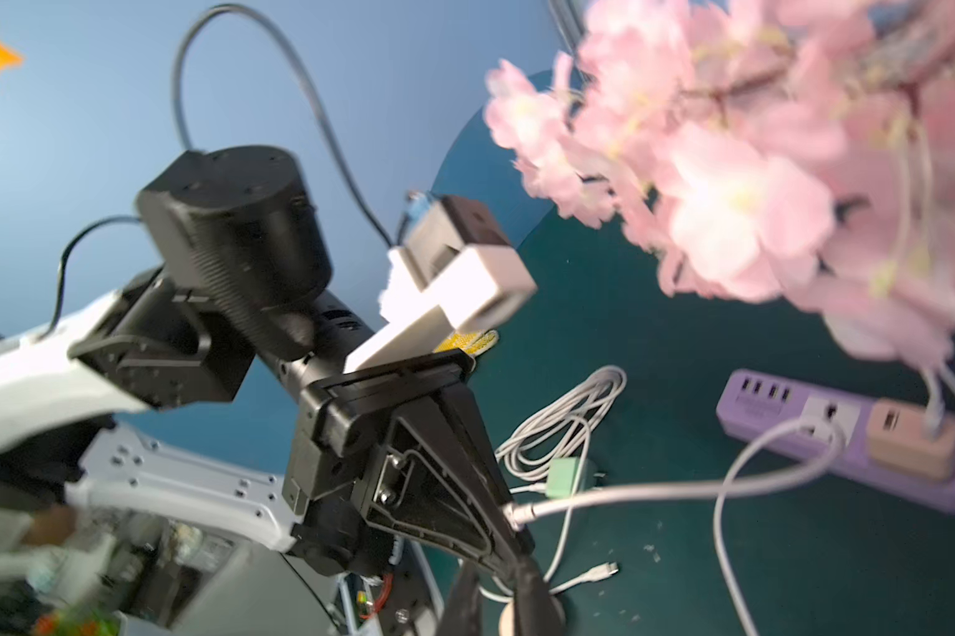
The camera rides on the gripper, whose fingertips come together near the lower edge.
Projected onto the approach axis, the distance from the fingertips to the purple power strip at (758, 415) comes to 0.239m.
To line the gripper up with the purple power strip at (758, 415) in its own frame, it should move 0.224m to the right and 0.120m down.
